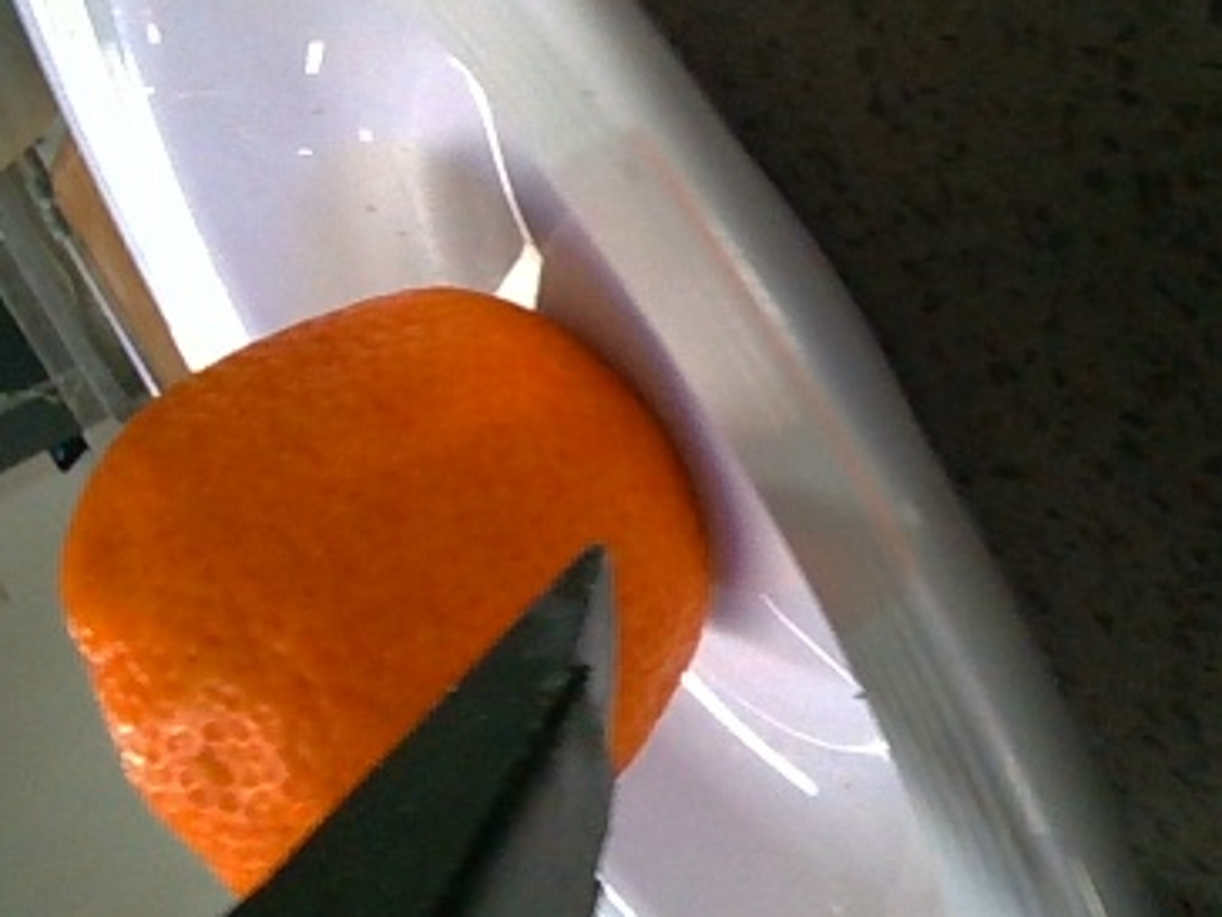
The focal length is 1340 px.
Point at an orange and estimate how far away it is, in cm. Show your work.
Location: (330, 515)
Edges: (90, 670), (681, 468)
Size in the image = √((681 − 90)² + (670 − 468)²) = 625 px
Actual size ≈ 6.6 cm
Depth = focal length × actual size ÷ size in the image = 1340 × 6.6 ÷ 625 = 14.2 cm
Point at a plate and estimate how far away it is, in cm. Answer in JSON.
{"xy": [344, 62], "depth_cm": 17.0}
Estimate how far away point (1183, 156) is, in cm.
8.7
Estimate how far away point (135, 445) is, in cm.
14.7
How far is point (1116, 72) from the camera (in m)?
0.088
